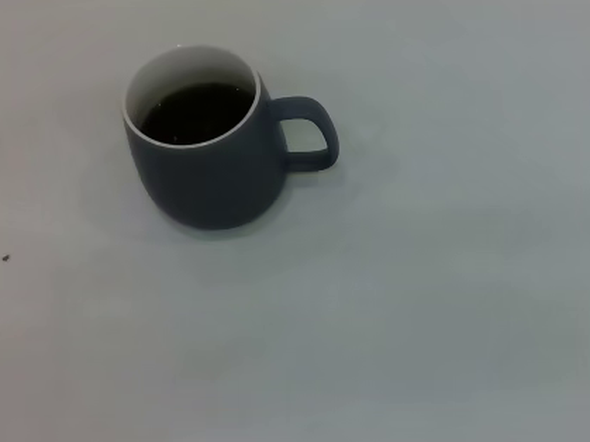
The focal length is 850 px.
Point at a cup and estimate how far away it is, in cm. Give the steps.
Position in the image: (214, 183)
Edge pixels: (167, 52), (272, 203)
Size in pixels = √((272 − 167)² + (203 − 52)²) = 184 px
Physical size ≈ 11.4 cm
Distance from the camera = focal length × physical size ÷ size in pixels = 850 × 11.4 ÷ 184 = 52.7 cm
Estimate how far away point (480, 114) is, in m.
0.605
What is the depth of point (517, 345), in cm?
52.0
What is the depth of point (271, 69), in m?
0.625
